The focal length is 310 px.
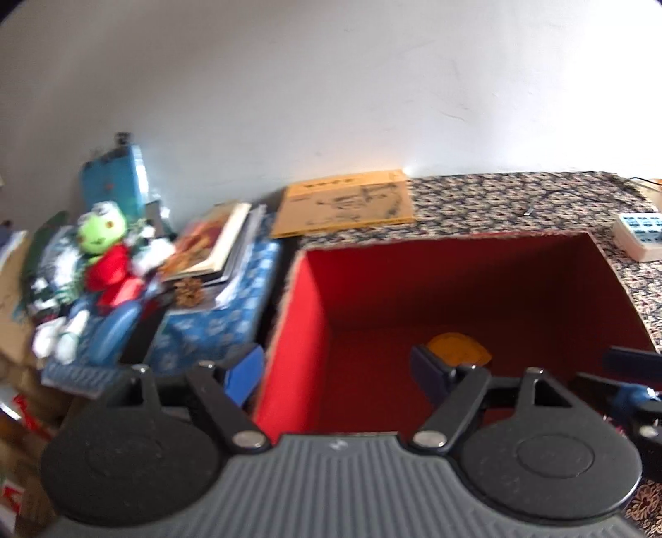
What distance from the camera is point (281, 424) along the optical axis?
0.671 ft

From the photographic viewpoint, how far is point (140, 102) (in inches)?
20.22

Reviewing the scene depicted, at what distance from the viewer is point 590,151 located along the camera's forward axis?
1.607 feet

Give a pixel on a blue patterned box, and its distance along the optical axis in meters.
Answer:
[219,319], 0.442 meters

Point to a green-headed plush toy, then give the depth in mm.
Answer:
(106, 257), 498 mm

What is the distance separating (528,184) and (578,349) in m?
0.405

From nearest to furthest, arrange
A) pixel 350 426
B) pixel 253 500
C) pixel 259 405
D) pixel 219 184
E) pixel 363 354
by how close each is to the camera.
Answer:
1. pixel 253 500
2. pixel 259 405
3. pixel 350 426
4. pixel 363 354
5. pixel 219 184

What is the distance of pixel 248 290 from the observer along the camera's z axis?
476 millimetres

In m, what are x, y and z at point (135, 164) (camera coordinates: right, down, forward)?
(-0.487, -0.262, 0.576)

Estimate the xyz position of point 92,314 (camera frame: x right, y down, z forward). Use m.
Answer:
(-0.556, 0.090, 0.518)

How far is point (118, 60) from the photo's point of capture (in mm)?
432

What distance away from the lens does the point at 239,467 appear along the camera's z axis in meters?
0.051

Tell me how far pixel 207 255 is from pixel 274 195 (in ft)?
0.804

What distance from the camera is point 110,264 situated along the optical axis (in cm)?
49.6

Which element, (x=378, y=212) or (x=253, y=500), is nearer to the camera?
(x=253, y=500)

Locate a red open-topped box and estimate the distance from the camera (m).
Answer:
(306, 306), 0.285 m

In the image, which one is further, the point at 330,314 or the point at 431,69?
the point at 431,69

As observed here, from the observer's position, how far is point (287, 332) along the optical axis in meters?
0.235

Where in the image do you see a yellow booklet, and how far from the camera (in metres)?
(348, 203), 0.560 metres

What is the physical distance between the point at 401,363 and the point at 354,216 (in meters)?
0.291

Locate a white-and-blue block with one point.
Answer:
(639, 236)

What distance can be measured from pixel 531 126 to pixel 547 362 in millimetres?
493
